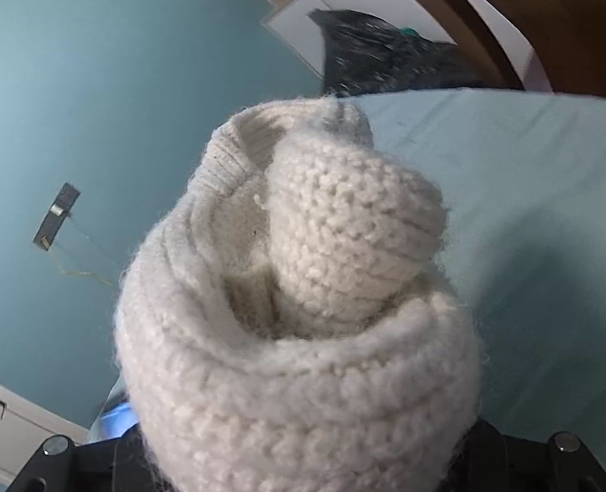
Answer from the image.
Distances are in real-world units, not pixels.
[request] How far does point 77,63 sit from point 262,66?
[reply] About 98.8 centimeters, straight-line.
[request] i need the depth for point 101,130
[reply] I'd say 151.2 centimeters.
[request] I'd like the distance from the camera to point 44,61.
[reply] 130.1 centimeters from the camera.
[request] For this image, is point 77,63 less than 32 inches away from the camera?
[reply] no
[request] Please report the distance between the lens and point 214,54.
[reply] 166.8 centimeters.
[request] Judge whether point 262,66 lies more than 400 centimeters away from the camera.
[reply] no
